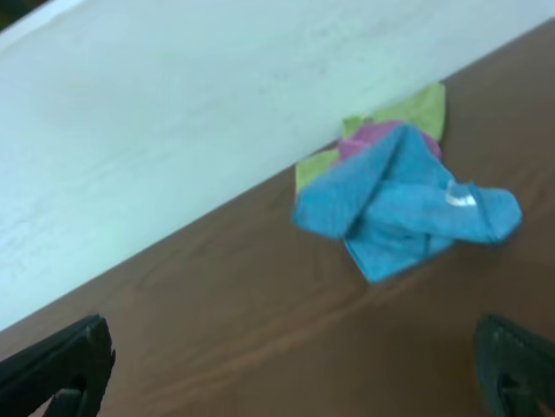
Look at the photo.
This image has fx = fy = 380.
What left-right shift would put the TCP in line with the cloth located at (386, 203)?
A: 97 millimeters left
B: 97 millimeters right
B
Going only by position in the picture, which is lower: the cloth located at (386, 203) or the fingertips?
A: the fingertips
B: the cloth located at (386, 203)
A
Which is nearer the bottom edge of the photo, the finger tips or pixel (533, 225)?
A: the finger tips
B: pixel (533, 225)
A
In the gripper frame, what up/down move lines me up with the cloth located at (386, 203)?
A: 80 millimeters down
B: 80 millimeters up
A
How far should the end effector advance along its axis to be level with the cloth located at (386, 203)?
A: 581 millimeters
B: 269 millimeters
B
